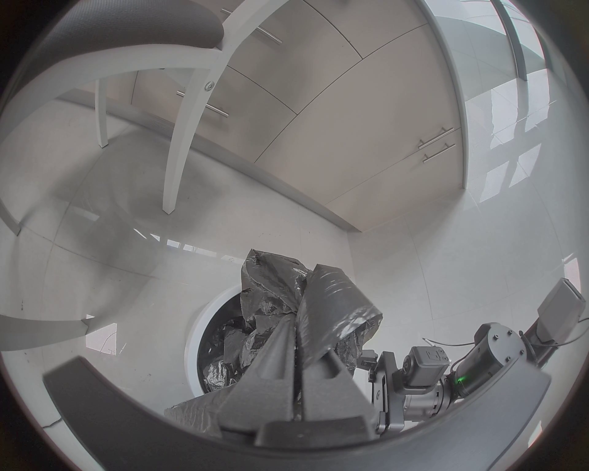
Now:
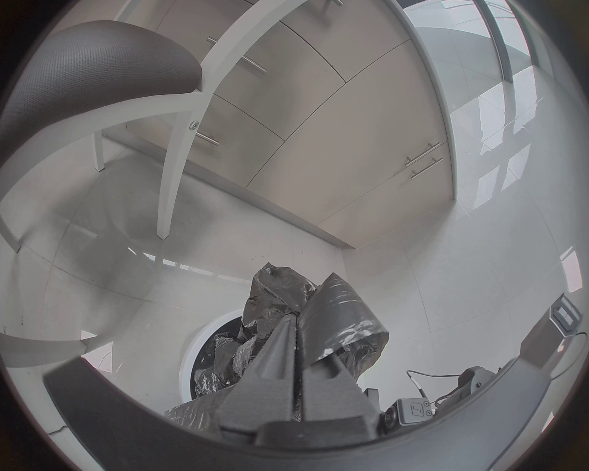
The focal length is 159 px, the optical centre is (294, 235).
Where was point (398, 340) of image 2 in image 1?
[399, 325]
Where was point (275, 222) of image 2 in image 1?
[282, 200]
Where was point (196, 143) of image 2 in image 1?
[205, 115]
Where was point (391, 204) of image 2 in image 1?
[400, 187]
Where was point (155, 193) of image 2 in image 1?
[160, 168]
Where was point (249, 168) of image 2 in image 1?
[258, 142]
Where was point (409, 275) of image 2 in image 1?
[414, 261]
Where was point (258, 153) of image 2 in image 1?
[268, 127]
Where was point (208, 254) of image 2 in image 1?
[215, 230]
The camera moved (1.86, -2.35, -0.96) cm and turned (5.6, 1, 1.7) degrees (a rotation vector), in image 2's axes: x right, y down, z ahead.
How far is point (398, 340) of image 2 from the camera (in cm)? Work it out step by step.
Match in image 1: (399, 325)
Lens distortion: too large to triangulate
Estimated depth: about 63.2 cm
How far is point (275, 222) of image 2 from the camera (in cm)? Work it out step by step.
Match in image 1: (282, 200)
Lens distortion: small
Without the rotation = (282, 200) rotated by (-5.6, -1, -1.7) degrees = (279, 216)
Disparity in y = 216 - 222 = -6 px, too small to triangulate
Estimated depth: about 75.1 cm
